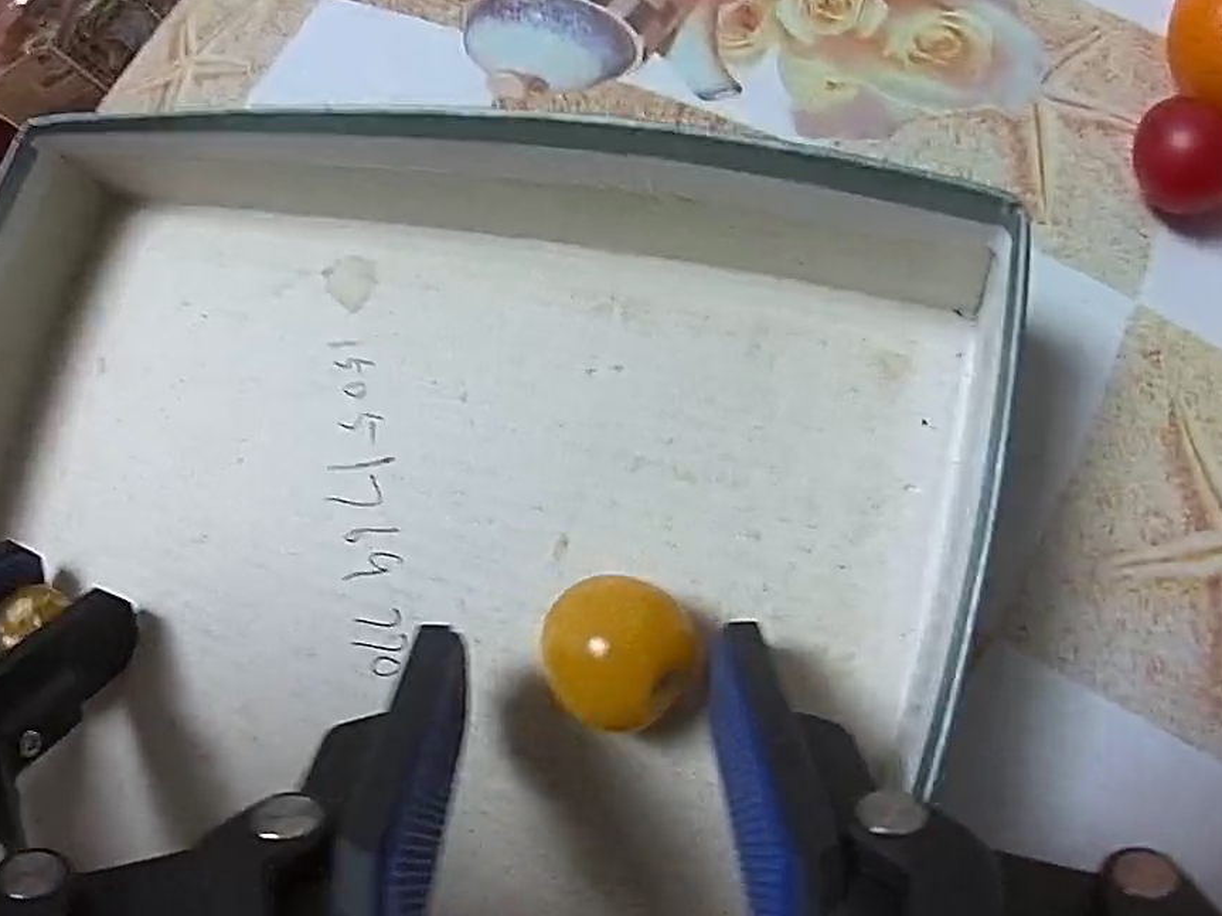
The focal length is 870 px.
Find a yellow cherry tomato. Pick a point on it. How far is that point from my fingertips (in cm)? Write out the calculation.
Where the fingertips would meet: pixel (591, 672), depth ≈ 12.9 cm
Yellow cherry tomato: pixel (616, 639), depth ≈ 11.6 cm
Ahead = object depth - fingertip depth = 11.6 - 12.9 = -1.3 cm
Right of the fingertips ≈ 0.3 cm
Down from the fingertips ≈ -0.8 cm
Straight-line distance = √(ahead² + right² + down²) = √((-1.3)² + 0.3² + (-0.8)²) = 1.6 cm
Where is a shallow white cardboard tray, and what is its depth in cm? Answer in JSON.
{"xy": [718, 370], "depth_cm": 14.2}
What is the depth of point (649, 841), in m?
0.124
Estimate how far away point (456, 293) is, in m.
0.158
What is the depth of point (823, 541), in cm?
13.0
